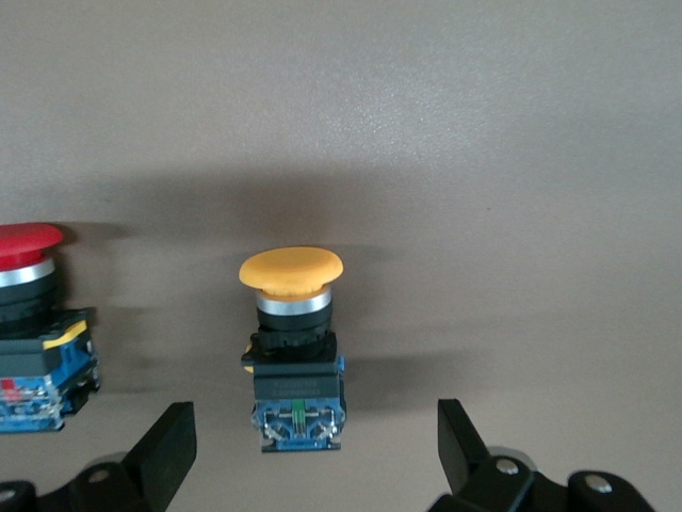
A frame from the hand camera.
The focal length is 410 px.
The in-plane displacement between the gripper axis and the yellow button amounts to 1.0cm to the left and 5.6cm up.
